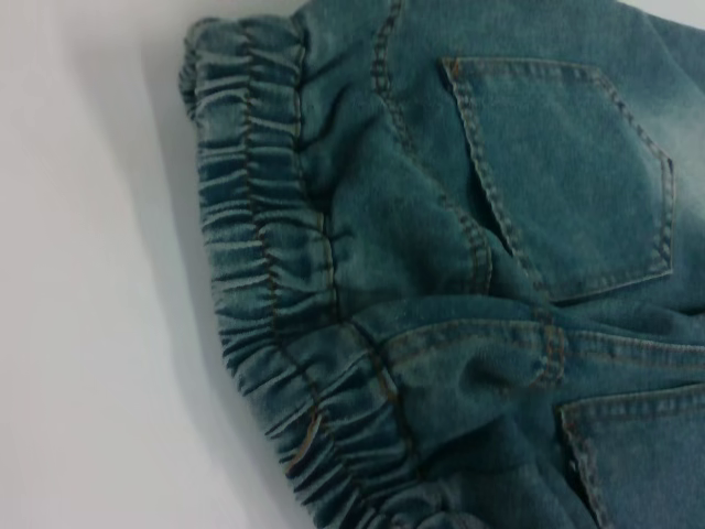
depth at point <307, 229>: 22.8 cm
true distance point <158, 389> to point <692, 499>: 23.3 cm
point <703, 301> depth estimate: 33.4 cm
